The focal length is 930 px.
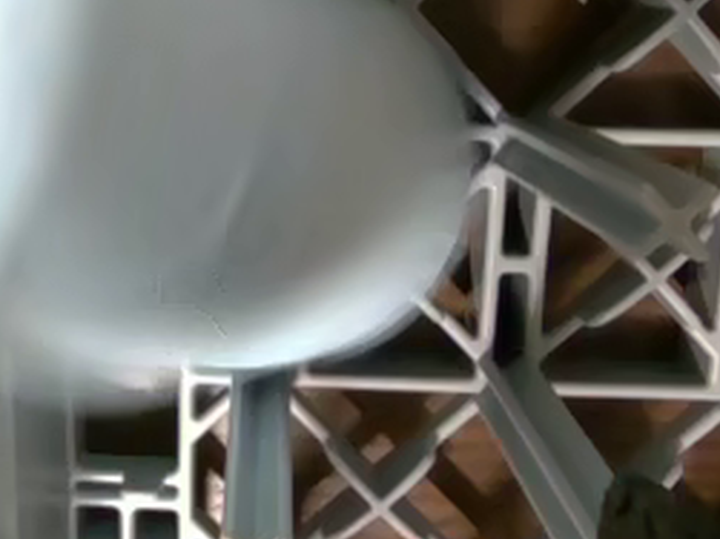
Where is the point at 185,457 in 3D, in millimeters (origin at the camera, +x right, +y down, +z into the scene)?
(-40, 42, 210)

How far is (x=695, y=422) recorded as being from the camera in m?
0.215

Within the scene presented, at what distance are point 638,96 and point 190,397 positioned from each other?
0.115m

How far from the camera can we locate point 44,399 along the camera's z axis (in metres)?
0.187

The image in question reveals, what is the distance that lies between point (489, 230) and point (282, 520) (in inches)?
3.31

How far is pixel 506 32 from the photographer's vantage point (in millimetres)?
202

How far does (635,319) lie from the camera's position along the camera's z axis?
0.217 meters

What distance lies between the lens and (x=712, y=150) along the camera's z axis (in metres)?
0.202

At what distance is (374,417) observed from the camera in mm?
218

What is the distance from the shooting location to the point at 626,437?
0.224 m

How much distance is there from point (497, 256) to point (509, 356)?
2.2cm

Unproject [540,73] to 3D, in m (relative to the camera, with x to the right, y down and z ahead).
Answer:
(0.038, -0.042, 0.205)

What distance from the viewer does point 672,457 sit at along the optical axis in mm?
215

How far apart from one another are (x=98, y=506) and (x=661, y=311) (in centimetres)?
13.5

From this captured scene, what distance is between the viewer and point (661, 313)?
0.711ft

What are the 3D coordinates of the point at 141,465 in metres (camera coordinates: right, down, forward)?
(-0.051, 0.046, 0.214)
